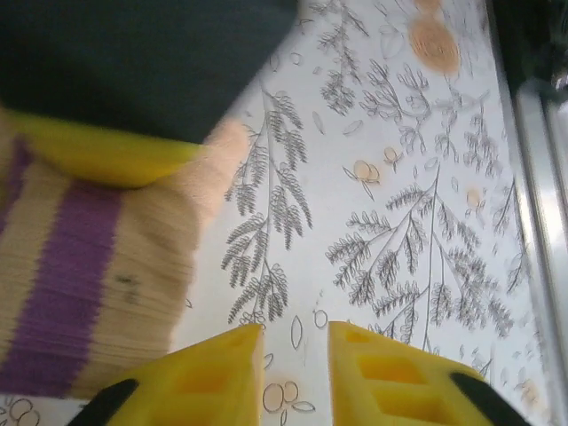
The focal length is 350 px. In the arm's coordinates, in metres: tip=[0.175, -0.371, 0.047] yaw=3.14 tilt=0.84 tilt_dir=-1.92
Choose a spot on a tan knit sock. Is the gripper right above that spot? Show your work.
Tan knit sock: at (98, 259)
Spot straight below the gripper: (261, 337)
Gap right in the picture: about -0.049 m
Gap up in the picture: about 0.018 m
Picture right, in the arm's axes = (cos(yaw), sin(yaw)) = (cos(3.14), sin(3.14)) = (-1.000, 0.002)
Picture up, in the arm's axes = (-sin(yaw), cos(yaw)) = (-0.002, -1.000)
Move = gap right * picture right + gap up * picture up = -0.049 * (-1.000, 0.002) + 0.018 * (-0.002, -1.000) = (0.049, -0.018) m
New position = tip + move = (0.175, -0.371) + (0.049, -0.018) = (0.224, -0.389) m
Length of the move = sqrt(0.049^2 + (-0.018)^2) = 0.052 m
Lined up (within 0.02 m)? 0.052 >= 0.02, so no
